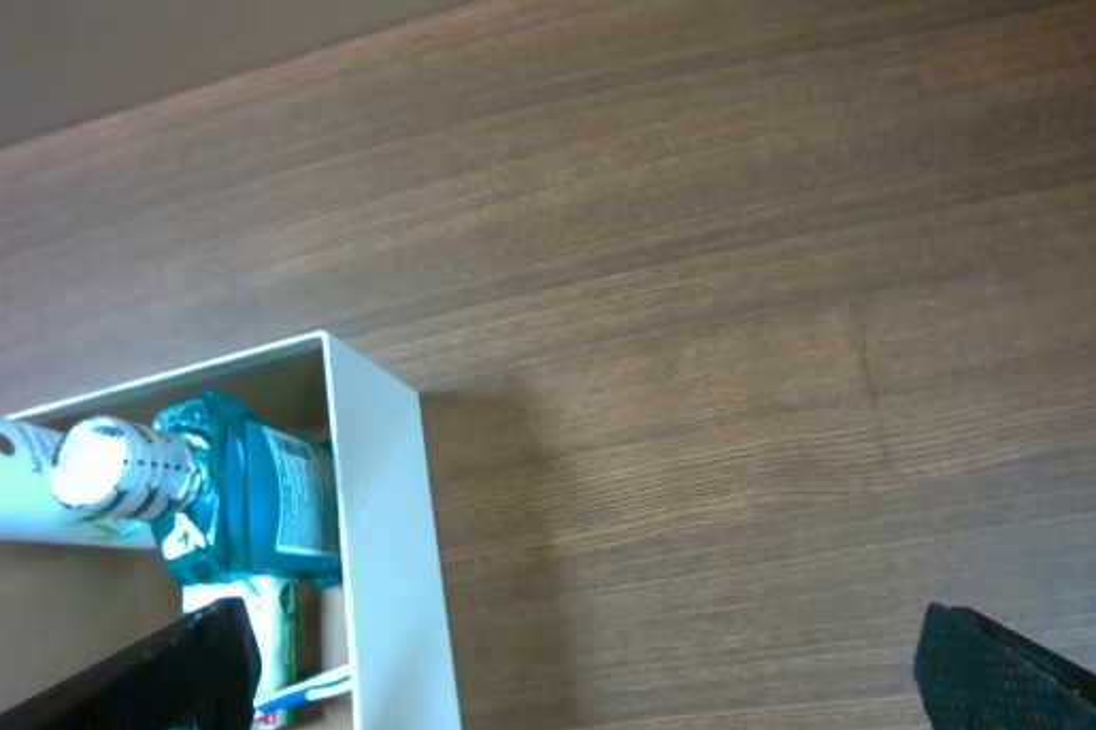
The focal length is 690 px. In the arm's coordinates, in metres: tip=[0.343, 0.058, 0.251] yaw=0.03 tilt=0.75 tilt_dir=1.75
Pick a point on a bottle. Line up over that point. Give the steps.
Bottle: pixel (230, 486)
Going straight down, the gripper lands at: (680, 611)
Gap right in the picture ≈ -0.164 m
Gap up in the picture ≈ 0.045 m
Picture right, in the arm's axes = (cos(yaw), sin(yaw)) = (cos(0.03), sin(0.03)) = (1.000, 0.030)
Picture up, in the arm's axes = (-sin(yaw), cos(yaw)) = (-0.030, 1.000)
Move = gap right × picture right + gap up × picture up = -0.164 × (1.000, 0.030) + 0.045 × (-0.030, 1.000) = (-0.165, 0.040) m
New position = tip + move = (0.343, 0.058) + (-0.165, 0.040) = (0.178, 0.098) m
Distance to move = √((-0.165)² + 0.040²) = 0.170 m
Lined up before the move (within 0.02 m)? 0.170 ≥ 0.02, so no
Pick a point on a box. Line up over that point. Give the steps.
Box: pixel (54, 605)
Going straight down, the gripper lands at: (680, 611)
Gap right in the picture ≈ -0.308 m
Gap up in the picture ≈ 0.000 m
Picture right, in the arm's axes = (cos(yaw), sin(yaw)) = (cos(0.03), sin(0.03)) = (1.000, 0.030)
Picture up, in the arm's axes = (-sin(yaw), cos(yaw)) = (-0.030, 1.000)
Move = gap right × picture right + gap up × picture up = -0.308 × (1.000, 0.030) + 0.000 × (-0.030, 1.000) = (-0.308, -0.009) m
New position = tip + move = (0.343, 0.058) + (-0.308, -0.009) = (0.035, 0.049) m
Distance to move = √((-0.308)² + (-0.009)²) = 0.308 m
Lined up before the move (within 0.02 m)? 0.308 ≥ 0.02, so no
